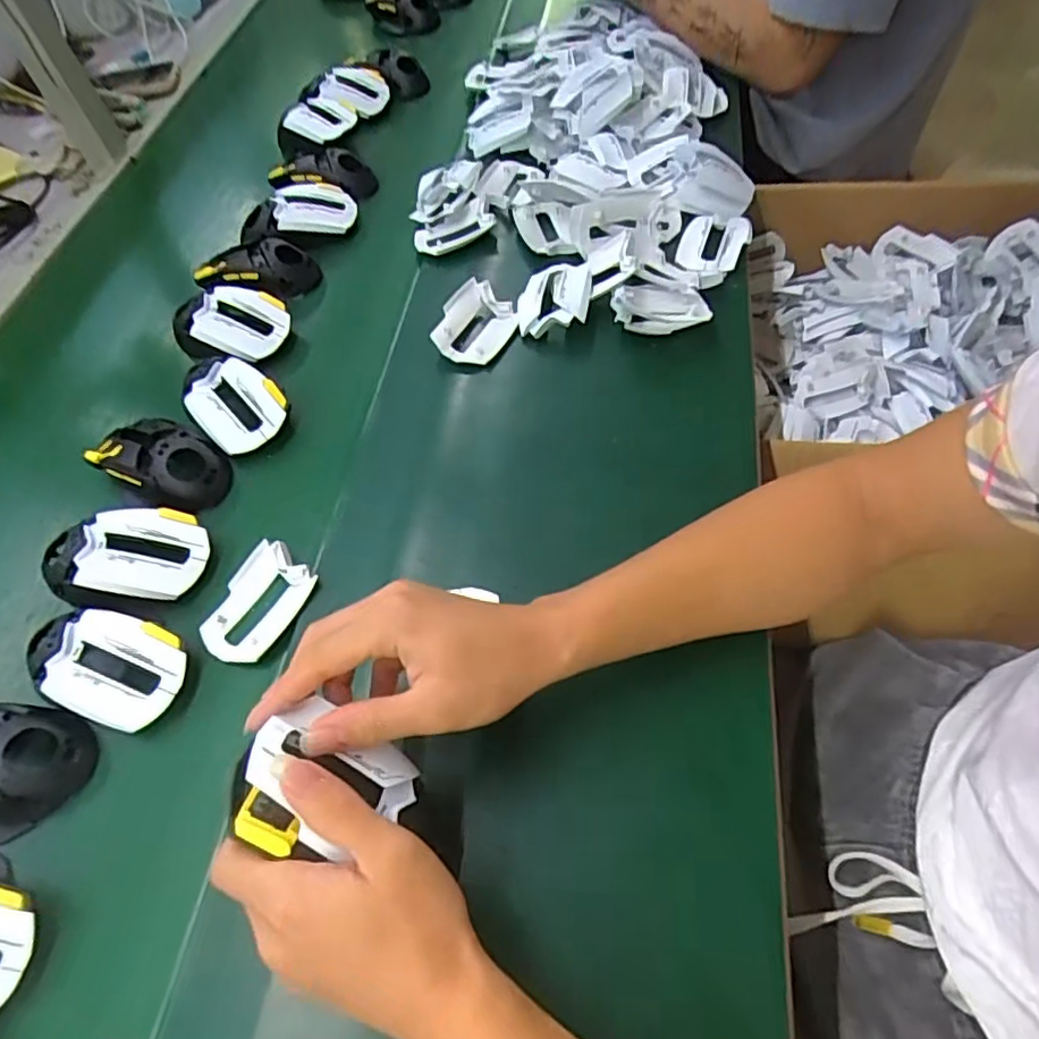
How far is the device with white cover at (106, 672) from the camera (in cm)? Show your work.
Opposite edges: (27, 668), (187, 668)
True size ≈ 10.1 cm
Apparent size = 187 - 27 = 160 px
Focal length ≈ 670 px
Depth = focal length × true size / apparent size = 670 × 10.1 / 160 = 42.3 cm
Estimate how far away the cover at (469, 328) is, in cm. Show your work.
Opposite edges: (507, 301), (453, 363)
True size ≈ 7.0 cm
Apparent size = √((507 - 453)² + (363 - 301)²) = 82 px
Depth = focal length × true size / apparent size = 670 × 7.0 / 82 = 57.2 cm
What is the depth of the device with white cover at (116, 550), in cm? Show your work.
Opposite edges: (43, 558), (212, 553)
True size ≈ 11.7 cm
Apparent size = √((212 - 43)² + (558 - 553)²) = 169 px
Depth = focal length × true size / apparent size = 670 × 11.7 / 169 = 46.4 cm
